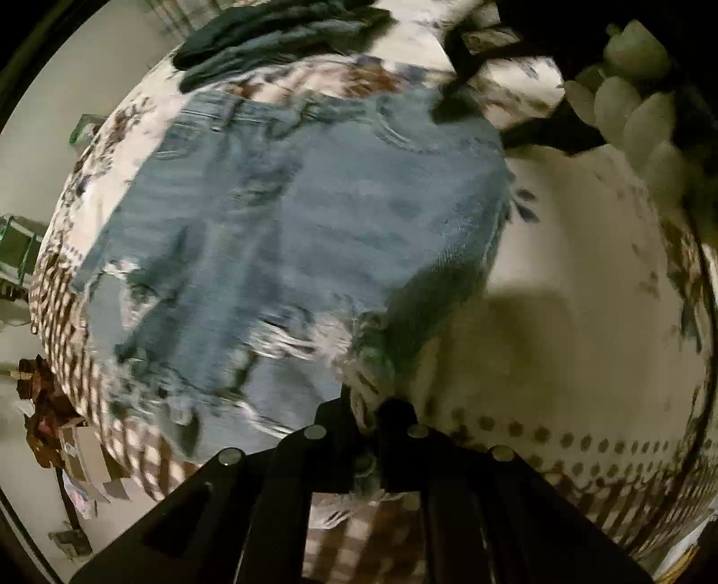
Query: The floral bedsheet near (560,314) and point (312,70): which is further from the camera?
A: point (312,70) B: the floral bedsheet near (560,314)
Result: A
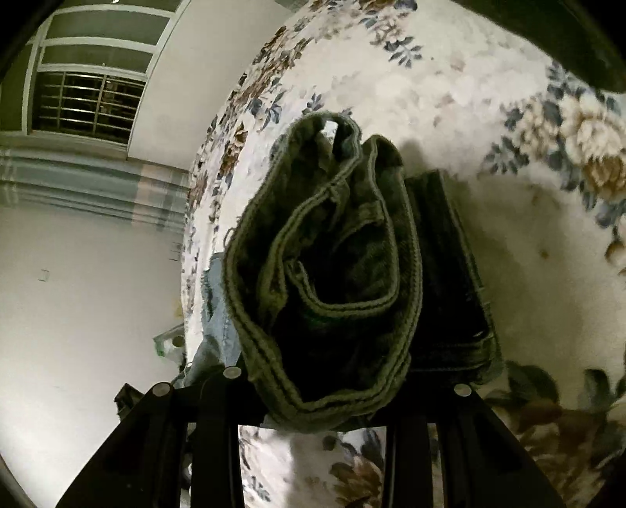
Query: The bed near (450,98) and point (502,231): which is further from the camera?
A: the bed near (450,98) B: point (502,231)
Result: A
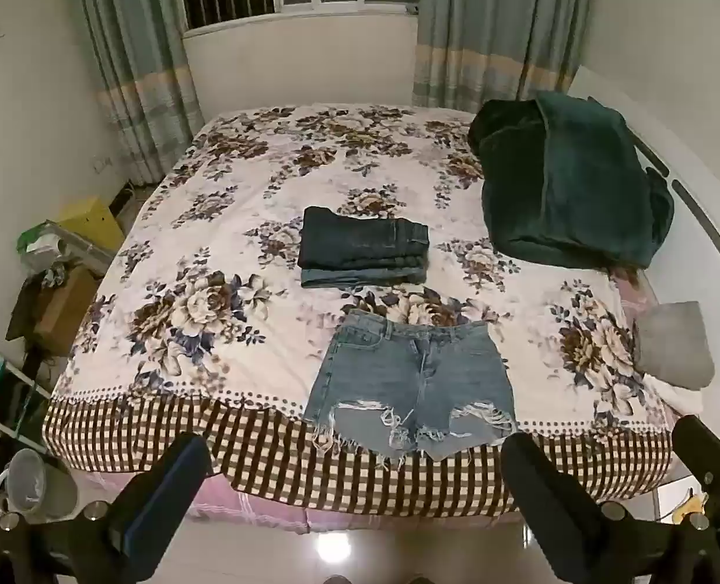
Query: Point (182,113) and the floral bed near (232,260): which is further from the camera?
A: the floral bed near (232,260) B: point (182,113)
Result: B
